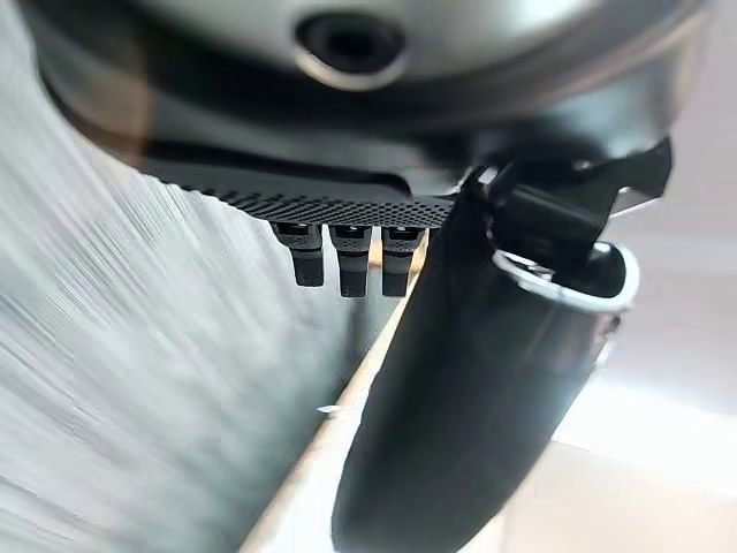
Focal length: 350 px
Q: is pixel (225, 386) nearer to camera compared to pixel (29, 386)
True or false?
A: false
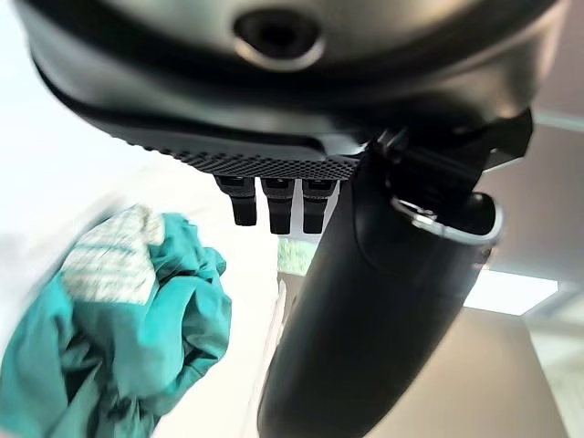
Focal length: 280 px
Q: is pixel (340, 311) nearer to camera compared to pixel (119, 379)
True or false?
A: true
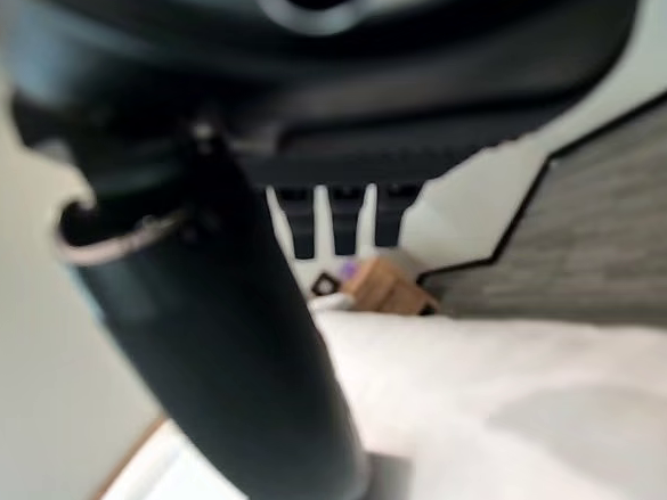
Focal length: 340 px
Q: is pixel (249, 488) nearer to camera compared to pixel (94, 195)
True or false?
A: false
